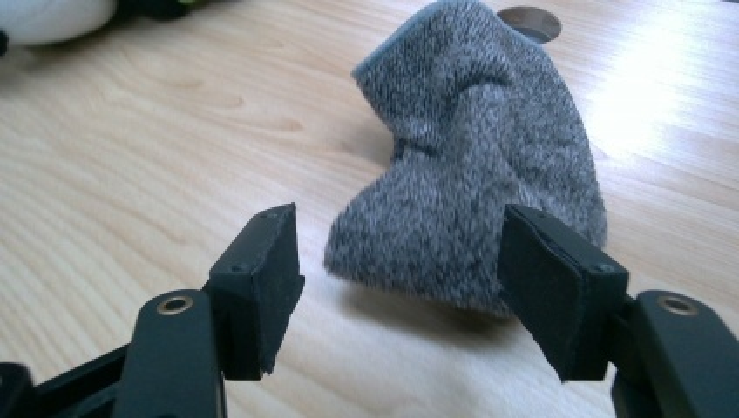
Input: Is it the spot at (140,16) or the spot at (223,152) that's closer to the camera?
A: the spot at (223,152)
B: the spot at (140,16)
Output: A
Input: Is it the spot at (60,260) or the spot at (175,56) that's closer to the camera?
A: the spot at (175,56)
B: the spot at (60,260)
Output: B
Input: Is it the spot at (311,293) or the spot at (18,213) that's closer to the camera?
A: the spot at (311,293)
B: the spot at (18,213)
Output: A
Input: What's the z-distance of the spot at (215,54) from the camera?
A: 63.2 cm
B: 42.5 cm
C: 93.9 cm
D: 28.6 cm
Output: D
Input: What's the spatial distance between the spot at (140,16) and the spot at (175,56)?
A: 8.1 cm
B: 4.6 cm
C: 14.2 cm
Output: A
Input: The spot at (311,293) to the spot at (60,260), how far?
A: 13.6 cm
B: 6.9 cm
Output: A
